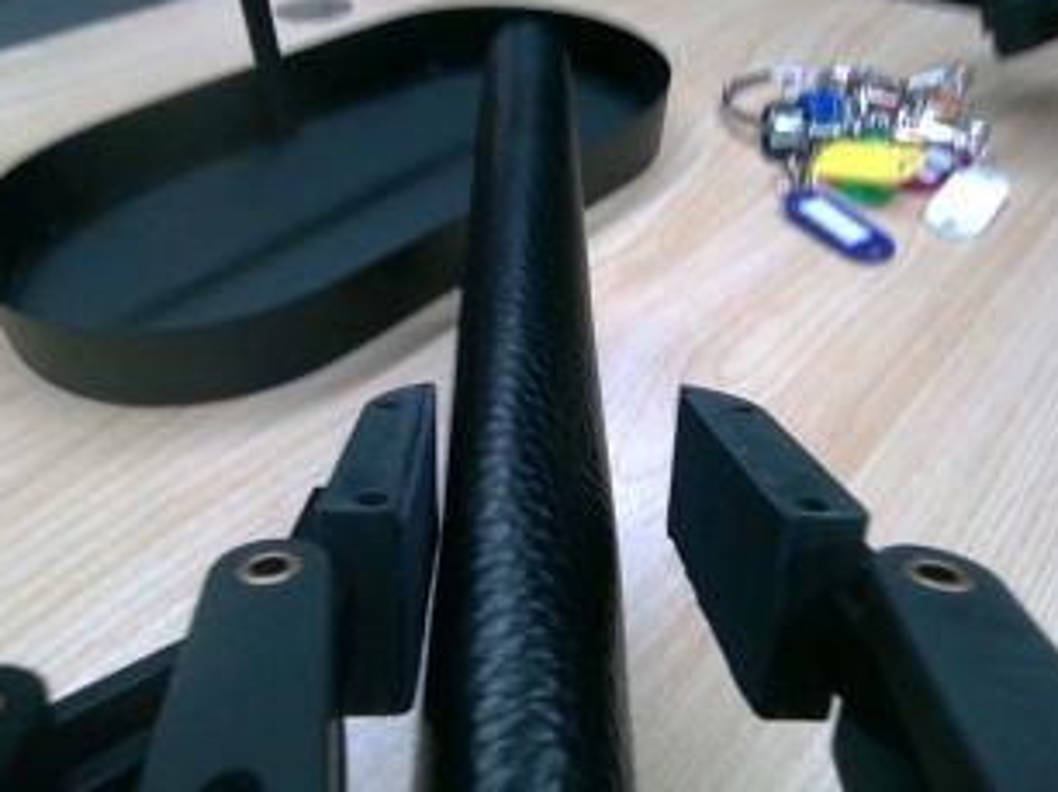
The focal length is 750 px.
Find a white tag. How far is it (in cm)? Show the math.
Location: (969, 198)
Edges: (948, 182), (989, 224)
Size in the image = sqrt((989 - 948)^2 + (224 - 182)^2) = 59 px
Actual size ≈ 2.4 cm
Distance = focal length * actual size / size in the image = 750 * 2.4 / 59 = 30.5 cm
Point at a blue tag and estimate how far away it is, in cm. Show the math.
Location: (831, 223)
Edges: (788, 192), (889, 259)
Size in the image = sqrt((889 - 788)^2 + (259 - 192)^2) = 121 px
Actual size ≈ 4.7 cm
Distance = focal length * actual size / size in the image = 750 * 4.7 / 121 = 29.1 cm
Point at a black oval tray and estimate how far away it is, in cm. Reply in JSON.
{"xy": [223, 236], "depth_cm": 29.2}
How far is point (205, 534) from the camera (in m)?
0.196
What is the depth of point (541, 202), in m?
0.153
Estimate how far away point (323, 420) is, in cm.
22.4
